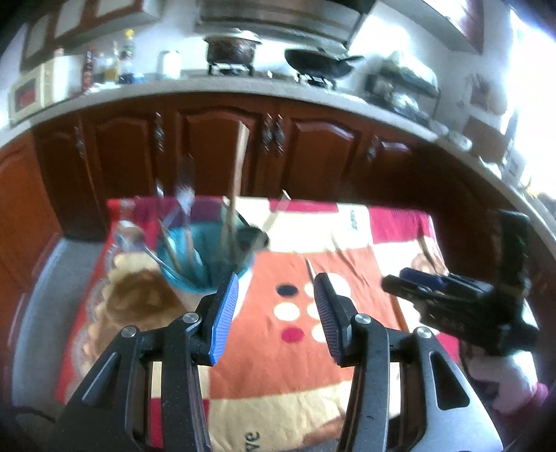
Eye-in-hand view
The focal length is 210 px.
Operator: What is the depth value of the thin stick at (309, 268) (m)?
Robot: 0.399
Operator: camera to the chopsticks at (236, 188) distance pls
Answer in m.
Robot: 0.258
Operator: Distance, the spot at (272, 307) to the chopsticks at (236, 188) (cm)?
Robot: 19.4
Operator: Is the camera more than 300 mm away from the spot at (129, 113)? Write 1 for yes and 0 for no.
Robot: 1
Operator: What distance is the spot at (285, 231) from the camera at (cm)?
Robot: 43.9
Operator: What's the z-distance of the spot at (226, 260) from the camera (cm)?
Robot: 27.2
